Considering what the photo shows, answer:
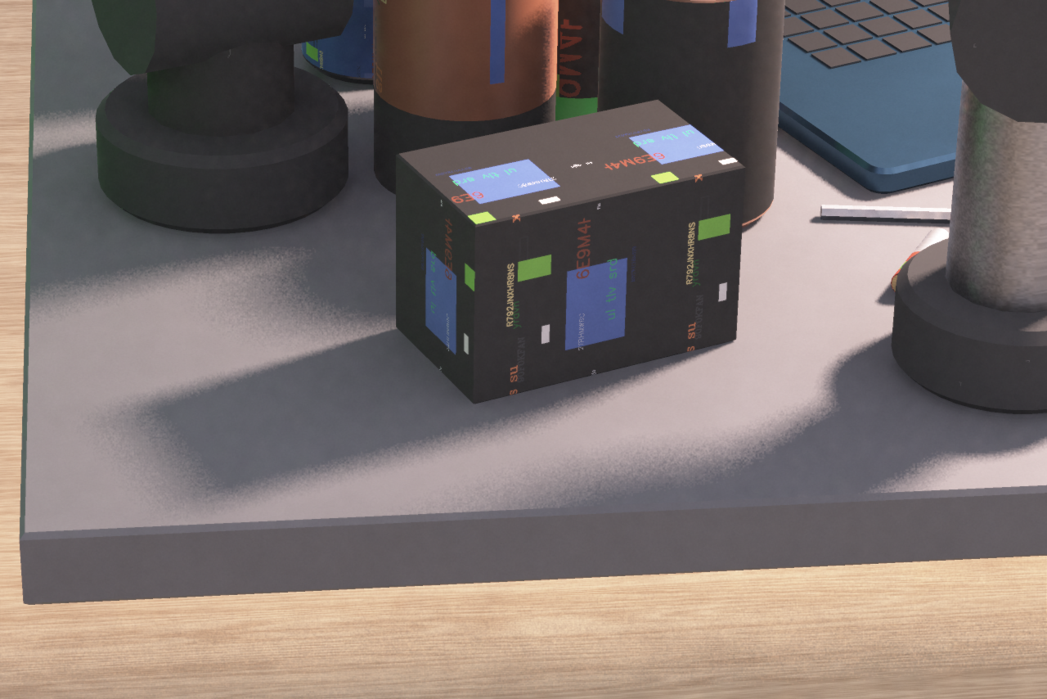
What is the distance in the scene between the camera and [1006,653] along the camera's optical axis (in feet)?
8.55

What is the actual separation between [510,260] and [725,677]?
1359 millimetres

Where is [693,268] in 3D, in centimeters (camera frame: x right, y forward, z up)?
(6.4, 129.3, 3.1)

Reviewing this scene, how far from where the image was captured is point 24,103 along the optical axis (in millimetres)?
3434

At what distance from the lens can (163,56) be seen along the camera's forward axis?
1.35 metres

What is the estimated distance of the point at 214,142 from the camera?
54.50 inches

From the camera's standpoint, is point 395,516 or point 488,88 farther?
point 488,88

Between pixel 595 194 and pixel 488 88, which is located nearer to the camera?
pixel 595 194

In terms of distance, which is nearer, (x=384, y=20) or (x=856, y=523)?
(x=856, y=523)

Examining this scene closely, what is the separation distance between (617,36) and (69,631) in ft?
4.42

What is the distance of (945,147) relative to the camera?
1445mm

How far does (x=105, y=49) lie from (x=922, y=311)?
45.0 cm

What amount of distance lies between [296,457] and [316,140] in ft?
0.65

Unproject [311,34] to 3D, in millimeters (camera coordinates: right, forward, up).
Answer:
(-86, 1388, 127)

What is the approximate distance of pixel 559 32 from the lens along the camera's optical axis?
4.794 feet

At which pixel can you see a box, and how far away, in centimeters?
(568, 249), 126.1 centimeters

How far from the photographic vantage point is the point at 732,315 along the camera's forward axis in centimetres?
131.3

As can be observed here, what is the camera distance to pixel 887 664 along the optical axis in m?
2.59
